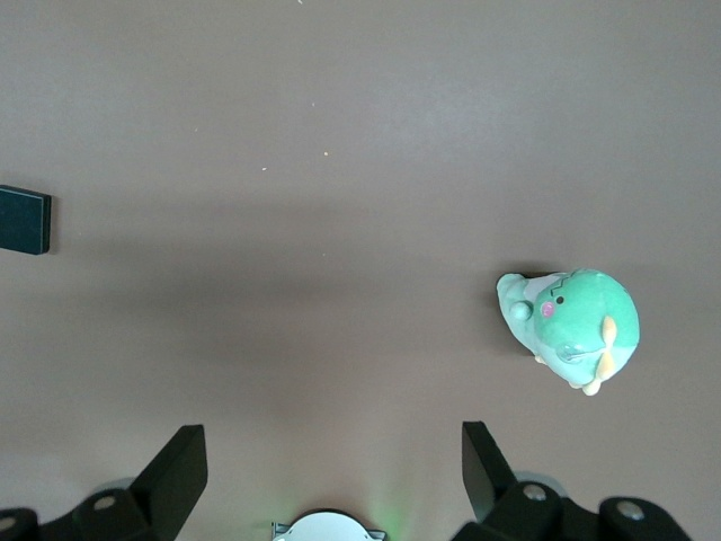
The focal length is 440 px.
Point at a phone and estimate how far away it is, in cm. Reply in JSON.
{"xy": [23, 220], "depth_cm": 57.5}
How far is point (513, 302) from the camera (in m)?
0.54
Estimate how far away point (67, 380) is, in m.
0.66
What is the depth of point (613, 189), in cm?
56.8
